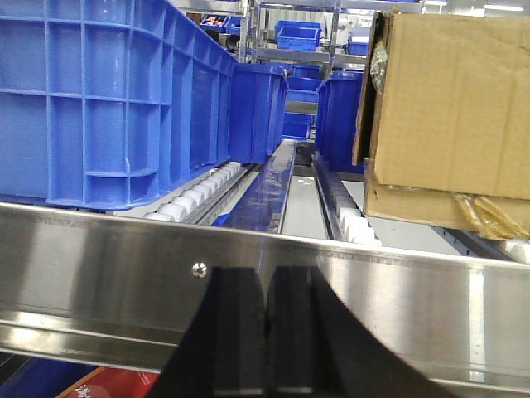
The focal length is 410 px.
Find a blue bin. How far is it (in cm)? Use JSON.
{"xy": [258, 84], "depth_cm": 69.3}
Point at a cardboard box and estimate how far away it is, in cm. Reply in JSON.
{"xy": [444, 130], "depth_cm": 38.5}
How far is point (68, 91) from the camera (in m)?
0.301
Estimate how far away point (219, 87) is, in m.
0.594
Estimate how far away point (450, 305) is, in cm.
22.3
